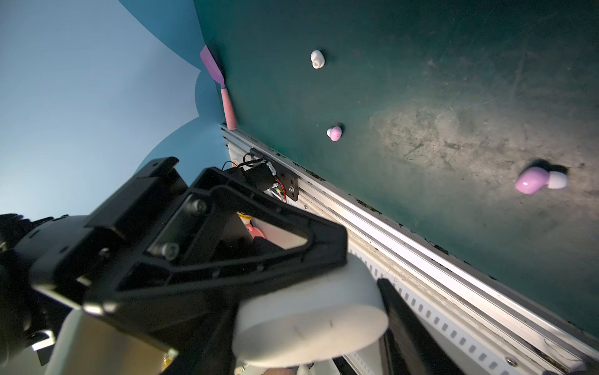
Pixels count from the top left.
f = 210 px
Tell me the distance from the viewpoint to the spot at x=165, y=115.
It's 62.3 cm away.

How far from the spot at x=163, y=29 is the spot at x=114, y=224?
Approximately 64.8 cm.

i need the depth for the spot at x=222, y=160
Maybe 79.1 cm.

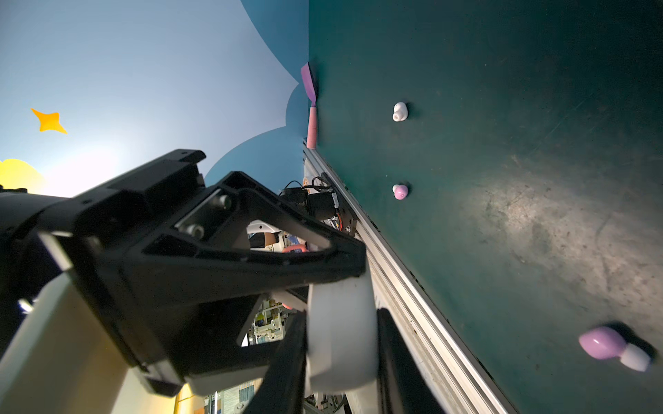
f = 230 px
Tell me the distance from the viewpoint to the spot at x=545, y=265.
It's 17.5 cm away.

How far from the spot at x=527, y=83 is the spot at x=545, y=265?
Approximately 12.7 cm.

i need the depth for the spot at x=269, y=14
Maybe 58.9 cm.

